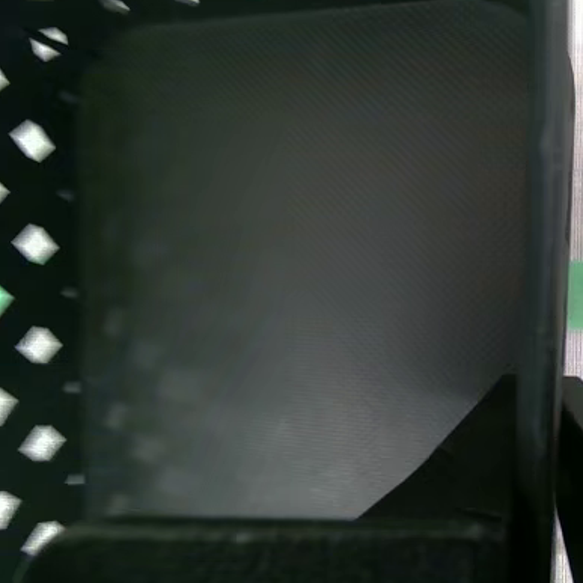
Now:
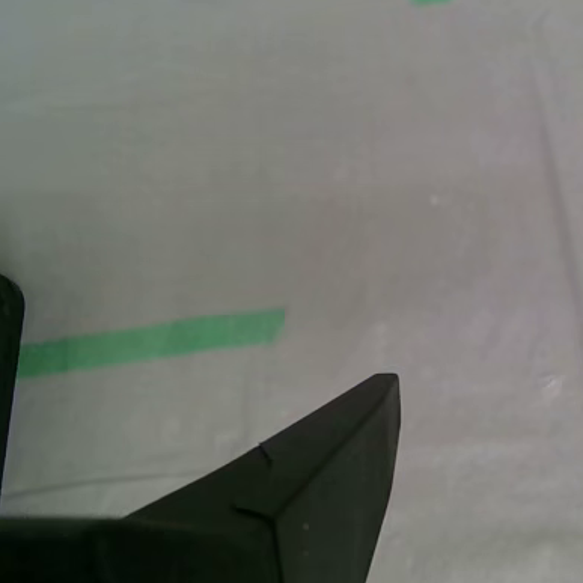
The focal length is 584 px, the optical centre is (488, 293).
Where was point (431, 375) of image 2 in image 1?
out of view
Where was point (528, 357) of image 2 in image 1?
out of view
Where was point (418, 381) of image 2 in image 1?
out of view
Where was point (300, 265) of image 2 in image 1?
out of view
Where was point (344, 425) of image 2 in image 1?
on the gripper
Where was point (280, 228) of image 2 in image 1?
out of view
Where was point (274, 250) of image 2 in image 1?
out of view
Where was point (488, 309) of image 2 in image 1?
out of view
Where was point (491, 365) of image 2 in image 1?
out of view
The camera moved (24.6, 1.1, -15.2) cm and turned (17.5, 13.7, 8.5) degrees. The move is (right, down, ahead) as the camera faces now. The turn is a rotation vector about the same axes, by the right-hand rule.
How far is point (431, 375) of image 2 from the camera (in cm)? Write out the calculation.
Match in image 1: out of view, so can't triangulate
Depth by eye ≈ 31.0 cm
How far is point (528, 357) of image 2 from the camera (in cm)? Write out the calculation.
Match in image 1: out of view, so can't triangulate
Depth by eye ≈ 31.4 cm
